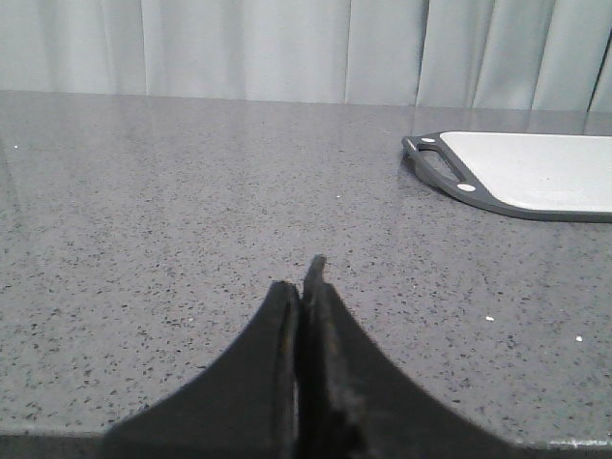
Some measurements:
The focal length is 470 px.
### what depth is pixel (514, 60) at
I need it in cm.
Pixel (514, 60) sits about 73.8 cm away.

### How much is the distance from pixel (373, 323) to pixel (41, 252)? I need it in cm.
Roughly 21.5 cm.

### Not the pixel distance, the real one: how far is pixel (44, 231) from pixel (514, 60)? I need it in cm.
I get 70.3 cm.

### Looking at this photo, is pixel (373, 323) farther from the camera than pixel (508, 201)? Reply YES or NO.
NO

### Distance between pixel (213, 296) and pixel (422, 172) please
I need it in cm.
25.5 cm

